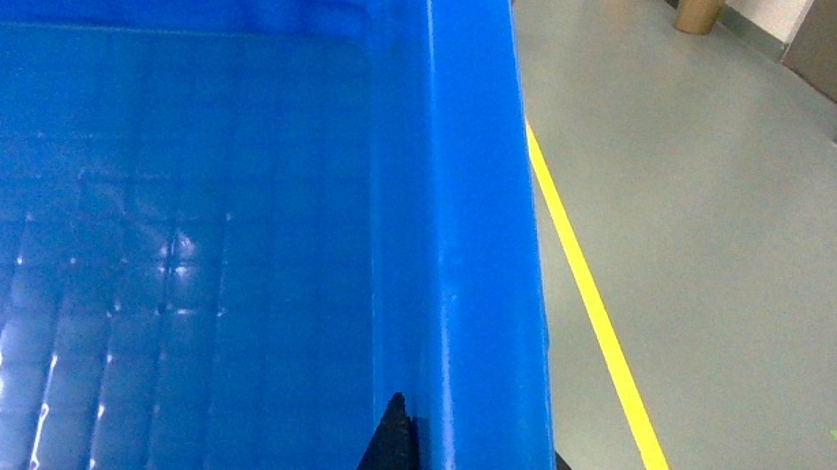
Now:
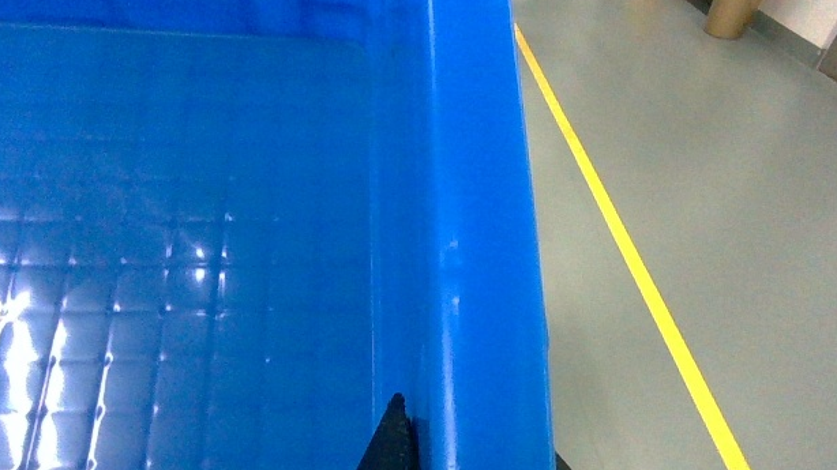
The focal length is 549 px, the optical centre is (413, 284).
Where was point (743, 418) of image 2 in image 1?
[696, 393]
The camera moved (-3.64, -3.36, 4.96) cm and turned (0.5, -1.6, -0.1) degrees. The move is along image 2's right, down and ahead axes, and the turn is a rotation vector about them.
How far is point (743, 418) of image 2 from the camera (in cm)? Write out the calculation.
Same point in image 1: (696, 393)
Lens distortion: small
Corrected for the turn = (696, 393) rotated by (-0.5, 1.6, 0.1) degrees = (716, 400)
Shift in x = 716 − 743 = -27 px
Pixels from centre = 716 − 413 = 303 px
Depth = (focal length × move right − pixels from centre × move ahead) / shift = (549 × (-3.64) − 303 × 4.96) / (-27) = (-1998.36 − 1502.88) / (-27) = -3501.24 / (-27) = 129.7 cm
